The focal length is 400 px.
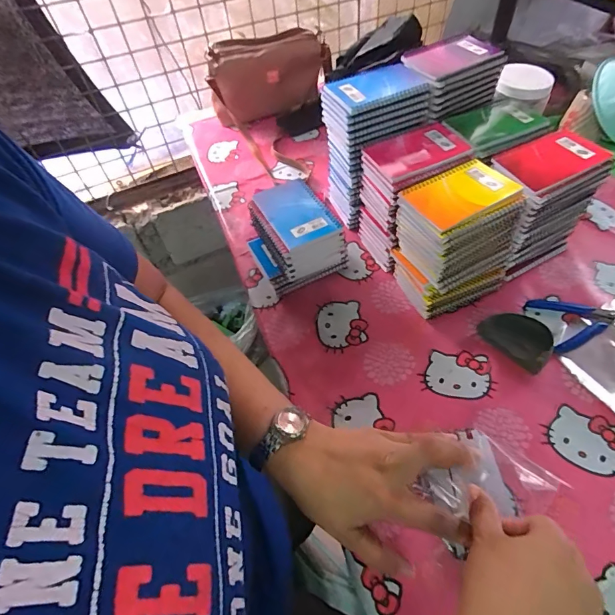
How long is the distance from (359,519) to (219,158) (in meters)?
0.756

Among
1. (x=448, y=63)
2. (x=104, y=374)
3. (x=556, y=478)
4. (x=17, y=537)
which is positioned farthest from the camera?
(x=448, y=63)

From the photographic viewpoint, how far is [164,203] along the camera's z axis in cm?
111.1

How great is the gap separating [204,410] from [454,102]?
57.5cm

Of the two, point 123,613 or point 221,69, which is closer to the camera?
point 123,613

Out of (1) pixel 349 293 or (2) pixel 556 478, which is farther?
(1) pixel 349 293

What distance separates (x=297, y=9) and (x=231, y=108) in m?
0.293

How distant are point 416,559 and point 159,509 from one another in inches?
12.57

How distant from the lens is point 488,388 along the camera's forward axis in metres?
0.517

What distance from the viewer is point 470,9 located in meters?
1.176

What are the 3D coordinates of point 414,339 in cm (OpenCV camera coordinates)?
(15.2, 4.3, 56.9)

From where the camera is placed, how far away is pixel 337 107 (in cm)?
55.3

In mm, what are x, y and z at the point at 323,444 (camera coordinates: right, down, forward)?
(14, 113, 346)

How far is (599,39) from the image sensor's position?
1181 mm

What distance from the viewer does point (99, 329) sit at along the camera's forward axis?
0.781ft

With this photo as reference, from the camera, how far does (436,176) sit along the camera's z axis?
20.02 inches

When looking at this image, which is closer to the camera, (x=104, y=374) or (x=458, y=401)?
(x=104, y=374)

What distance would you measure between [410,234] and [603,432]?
329mm

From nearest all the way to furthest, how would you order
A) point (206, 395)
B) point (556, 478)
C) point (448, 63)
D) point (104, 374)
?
point (104, 374)
point (206, 395)
point (556, 478)
point (448, 63)

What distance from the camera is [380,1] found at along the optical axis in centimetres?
95.3

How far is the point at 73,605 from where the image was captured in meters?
0.174

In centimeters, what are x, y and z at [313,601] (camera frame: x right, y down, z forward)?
(0.8, 33.7, 48.8)

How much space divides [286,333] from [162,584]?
40.9cm
